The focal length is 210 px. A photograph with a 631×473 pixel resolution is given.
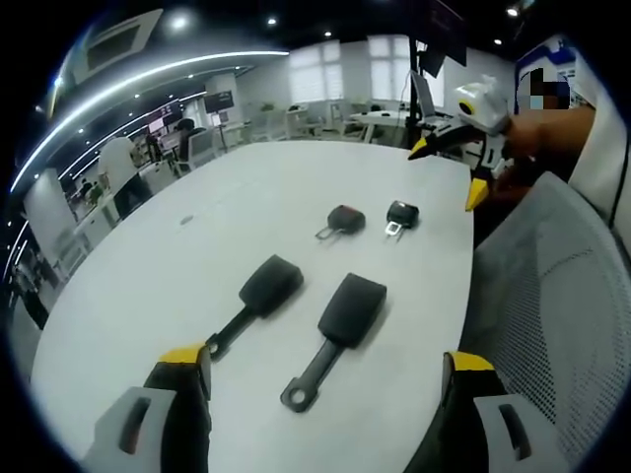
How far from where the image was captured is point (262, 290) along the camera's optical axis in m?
0.233

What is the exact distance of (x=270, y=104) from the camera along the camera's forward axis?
12.449 feet

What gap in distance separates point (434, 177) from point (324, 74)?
4271mm

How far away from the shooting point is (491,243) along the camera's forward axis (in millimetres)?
249

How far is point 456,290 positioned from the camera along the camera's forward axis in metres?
0.234

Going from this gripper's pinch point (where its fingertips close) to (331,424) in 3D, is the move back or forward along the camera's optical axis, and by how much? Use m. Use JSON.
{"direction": "forward", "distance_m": 0.023}

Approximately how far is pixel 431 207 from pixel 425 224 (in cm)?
6.7

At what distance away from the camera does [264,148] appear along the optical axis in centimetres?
84.4

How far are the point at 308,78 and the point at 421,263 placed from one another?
4.685m

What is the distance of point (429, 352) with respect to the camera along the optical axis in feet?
0.599

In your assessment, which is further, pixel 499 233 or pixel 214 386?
pixel 499 233

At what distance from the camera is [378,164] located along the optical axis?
1.855ft

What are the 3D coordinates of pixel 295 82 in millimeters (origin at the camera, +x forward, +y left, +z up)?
(3352, 604, 3582)

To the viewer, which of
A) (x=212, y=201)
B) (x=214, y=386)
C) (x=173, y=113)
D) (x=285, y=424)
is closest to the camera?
(x=285, y=424)

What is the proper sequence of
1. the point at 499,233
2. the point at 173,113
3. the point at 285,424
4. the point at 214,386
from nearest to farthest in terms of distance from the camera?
the point at 285,424 → the point at 214,386 → the point at 499,233 → the point at 173,113

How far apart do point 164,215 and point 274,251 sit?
1.431 ft

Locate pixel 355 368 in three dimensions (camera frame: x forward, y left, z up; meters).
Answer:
(0.182, -0.031, -0.116)

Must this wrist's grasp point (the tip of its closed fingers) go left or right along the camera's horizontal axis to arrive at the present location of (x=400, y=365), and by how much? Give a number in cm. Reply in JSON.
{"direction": "right", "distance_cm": 7.4}

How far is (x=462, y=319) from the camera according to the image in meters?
0.202

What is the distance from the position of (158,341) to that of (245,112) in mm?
5431

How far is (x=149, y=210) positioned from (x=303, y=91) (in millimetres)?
4364

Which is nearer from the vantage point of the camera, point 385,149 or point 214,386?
point 214,386

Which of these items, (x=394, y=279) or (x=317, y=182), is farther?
(x=317, y=182)

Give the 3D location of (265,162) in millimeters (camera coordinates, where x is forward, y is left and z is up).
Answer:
(674, 205, 314)

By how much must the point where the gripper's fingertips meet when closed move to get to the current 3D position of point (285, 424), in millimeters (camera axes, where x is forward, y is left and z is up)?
(23, 38, -98)

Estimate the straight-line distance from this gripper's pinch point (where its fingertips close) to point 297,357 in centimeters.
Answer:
9.9

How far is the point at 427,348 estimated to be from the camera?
18.6 cm
